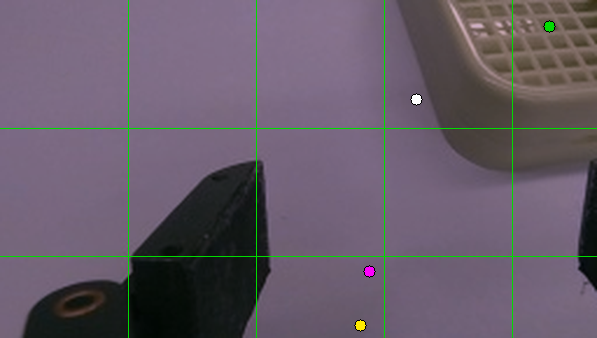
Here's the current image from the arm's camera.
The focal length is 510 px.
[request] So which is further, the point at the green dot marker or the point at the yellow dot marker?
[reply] point at the green dot marker
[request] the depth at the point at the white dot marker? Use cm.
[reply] 18.4
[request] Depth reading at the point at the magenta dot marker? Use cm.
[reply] 14.6
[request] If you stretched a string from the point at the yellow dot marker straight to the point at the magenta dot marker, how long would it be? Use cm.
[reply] 1.6
